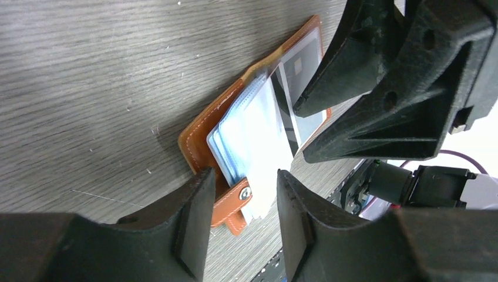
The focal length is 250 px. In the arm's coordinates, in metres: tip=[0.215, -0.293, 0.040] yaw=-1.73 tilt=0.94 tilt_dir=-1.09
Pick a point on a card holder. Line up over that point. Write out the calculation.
Card holder: pixel (194, 148)
Where the gripper would land: (235, 168)
Offset right in the picture ≈ -0.019 m
Offset up in the picture ≈ 0.016 m
Picture right, in the arm's axes = (cos(yaw), sin(yaw)) = (cos(-1.73), sin(-1.73)) = (-0.159, -0.987)
Picture up, in the arm's axes = (-sin(yaw), cos(yaw)) = (0.987, -0.159)
Move = offset right × picture right + offset up × picture up = -0.019 × (-0.159, -0.987) + 0.016 × (0.987, -0.159) = (0.019, 0.016) m
New position = tip + move = (0.215, -0.293) + (0.019, 0.016) = (0.234, -0.277) m
Length of the move = √(0.019² + 0.016²) = 0.025 m
Lined up before the move (within 0.02 m)? 0.025 ≥ 0.02, so no
